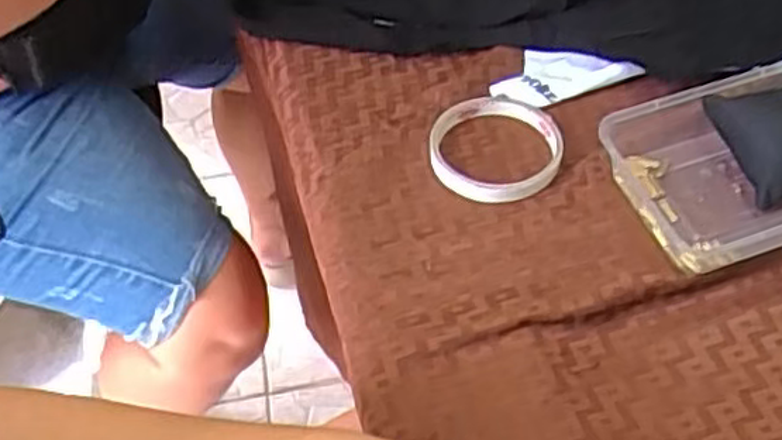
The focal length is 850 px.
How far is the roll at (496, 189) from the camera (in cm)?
54.5
